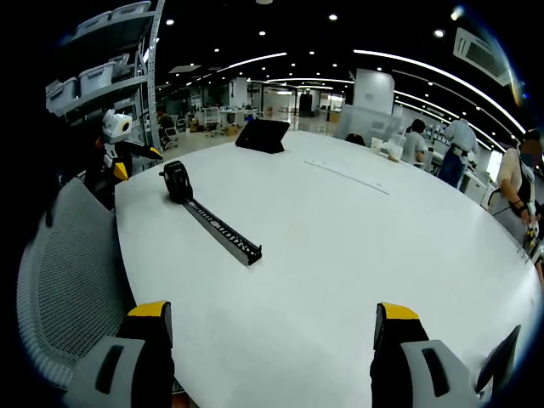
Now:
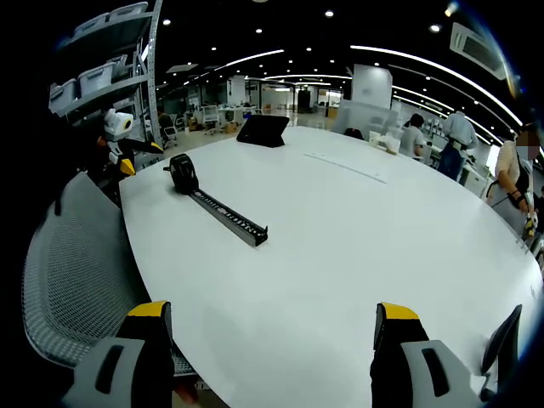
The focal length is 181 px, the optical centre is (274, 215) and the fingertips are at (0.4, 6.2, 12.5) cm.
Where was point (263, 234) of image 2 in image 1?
[256, 253]
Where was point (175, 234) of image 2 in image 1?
[167, 247]
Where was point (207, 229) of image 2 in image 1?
[200, 244]
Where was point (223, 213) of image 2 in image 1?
[216, 227]
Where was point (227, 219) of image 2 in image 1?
[220, 234]
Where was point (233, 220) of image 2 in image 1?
[226, 235]
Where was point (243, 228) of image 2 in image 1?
[236, 245]
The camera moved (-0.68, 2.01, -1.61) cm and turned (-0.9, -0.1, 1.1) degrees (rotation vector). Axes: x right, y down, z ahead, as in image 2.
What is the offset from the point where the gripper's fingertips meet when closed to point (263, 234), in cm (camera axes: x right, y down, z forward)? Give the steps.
Match in image 1: (256, 253)
Lens distortion: small
Corrected for the turn = (256, 253) rotated by (0.9, 0.1, -1.1) degrees = (257, 250)
Disparity in y = 250 - 234 = 16 px
Pixels from centre = 250 - 215 = 35 px
Depth = (focal length × move down - pixels from centre × move ahead) / disparity = (181 × 2.01 - 35 × (-1.61)) / 16 = (363.81 - (-56.35)) / 16 = 420.16 / 16 = 26.3 cm
Right of the camera = (x - centre x) × depth / focal length = (263 - 274) × 26.3 / 181 = -1.6 cm
Down from the camera = (y - centre y) × depth / focal length = (234 - 215) × 26.3 / 181 = 2.8 cm
From the fingertips = (right, down, depth) - fingertips = (-1.6, 2.8, 26.3) - (0.4, 6.2, 12.5) = (-2.0, -3.4, 13.8) cm
Between the fingers? no
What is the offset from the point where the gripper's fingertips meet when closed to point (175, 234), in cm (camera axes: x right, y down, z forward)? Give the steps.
Match in image 1: (167, 247)
Lens distortion: too large to triangulate
Estimated depth ≈ 27.3 cm
Right of the camera ≈ -16.8 cm
Down from the camera ≈ 3.1 cm
From the fingertips = (right, down, depth) - fingertips = (-16.8, 3.1, 27.3) - (0.4, 6.2, 12.5) = (-17.2, -3.1, 14.8) cm
Between the fingers? no
